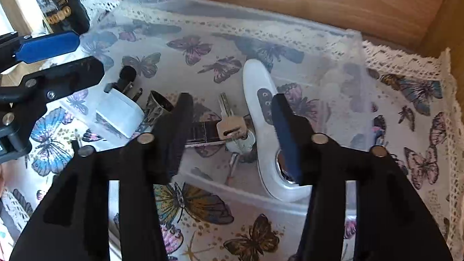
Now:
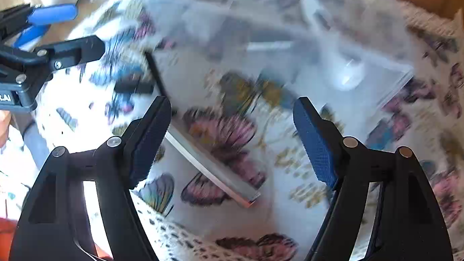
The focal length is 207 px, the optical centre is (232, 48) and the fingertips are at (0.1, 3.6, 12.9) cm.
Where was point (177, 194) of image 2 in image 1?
out of view
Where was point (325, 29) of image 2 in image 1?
[267, 120]
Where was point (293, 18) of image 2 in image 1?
[234, 89]
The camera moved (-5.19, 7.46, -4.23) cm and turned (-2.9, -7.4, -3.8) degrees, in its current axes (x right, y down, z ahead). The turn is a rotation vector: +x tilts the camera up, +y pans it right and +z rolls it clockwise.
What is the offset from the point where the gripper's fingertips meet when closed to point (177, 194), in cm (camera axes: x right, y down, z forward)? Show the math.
Match in image 1: out of view, so can't triangulate
Depth by eye ≈ 12.3 cm
Right of the camera ≈ -4.1 cm
Down from the camera ≈ 11.0 cm
Offset = (right, down, depth) − fingertips = (-4.1, 11.0, 12.3) − (0.1, 3.6, 12.9) = (-4.2, 7.4, -0.6) cm
Between the fingers? no
